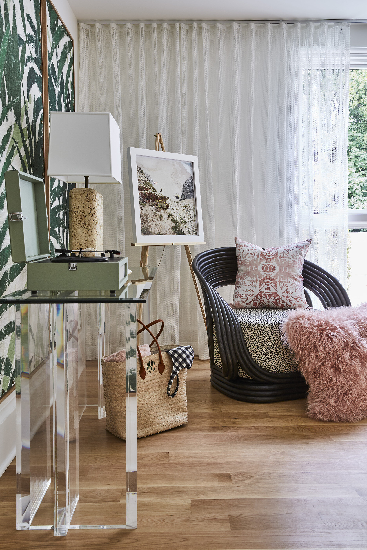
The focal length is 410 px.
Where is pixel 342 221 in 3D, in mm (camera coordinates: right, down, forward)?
(1262, -425, 3229)

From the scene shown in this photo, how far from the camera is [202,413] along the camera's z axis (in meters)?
2.22

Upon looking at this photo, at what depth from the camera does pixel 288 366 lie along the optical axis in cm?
238

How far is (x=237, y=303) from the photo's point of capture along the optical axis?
8.77 feet

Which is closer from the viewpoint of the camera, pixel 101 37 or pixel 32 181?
pixel 32 181

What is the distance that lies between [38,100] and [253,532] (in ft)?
7.24

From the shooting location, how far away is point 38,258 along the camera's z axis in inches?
59.2

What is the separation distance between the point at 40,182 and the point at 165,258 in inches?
68.5

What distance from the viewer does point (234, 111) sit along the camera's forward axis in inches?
125

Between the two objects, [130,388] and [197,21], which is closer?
[130,388]

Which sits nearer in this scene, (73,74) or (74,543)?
(74,543)

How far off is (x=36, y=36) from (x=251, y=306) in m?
1.98

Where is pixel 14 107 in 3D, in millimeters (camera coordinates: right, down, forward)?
(-755, -747, 1814)

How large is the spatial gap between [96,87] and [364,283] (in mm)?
2761

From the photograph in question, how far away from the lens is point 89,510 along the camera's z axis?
141cm

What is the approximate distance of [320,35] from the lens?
3.16m

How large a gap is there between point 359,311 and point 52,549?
1874mm

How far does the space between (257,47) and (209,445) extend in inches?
115

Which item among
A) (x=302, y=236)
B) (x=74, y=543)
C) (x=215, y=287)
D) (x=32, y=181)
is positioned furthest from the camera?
(x=302, y=236)

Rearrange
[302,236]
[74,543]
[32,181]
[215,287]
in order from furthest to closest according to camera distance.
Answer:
[302,236], [215,287], [32,181], [74,543]

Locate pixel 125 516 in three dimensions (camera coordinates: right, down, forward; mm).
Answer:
(-199, 821, 1382)

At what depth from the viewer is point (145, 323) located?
3.06 meters

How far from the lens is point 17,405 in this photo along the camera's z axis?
4.22 feet
